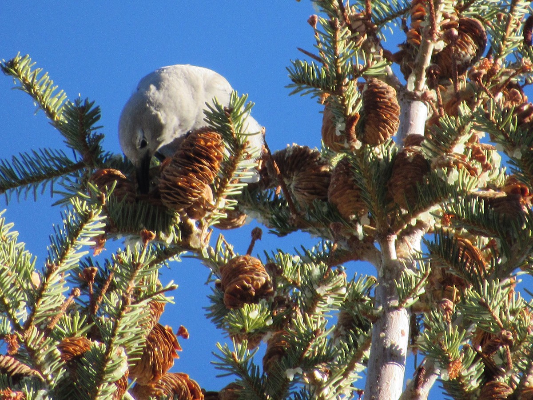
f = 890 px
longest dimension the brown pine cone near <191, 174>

Approx. 80 millimeters

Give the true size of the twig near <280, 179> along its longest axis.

Approx. 91 millimeters

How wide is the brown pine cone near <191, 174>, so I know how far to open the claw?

Approx. 49 millimeters

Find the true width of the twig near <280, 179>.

Approx. 5 millimeters

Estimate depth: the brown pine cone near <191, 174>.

Approx. 819 millimeters

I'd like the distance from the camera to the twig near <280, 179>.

Approx. 832 millimeters

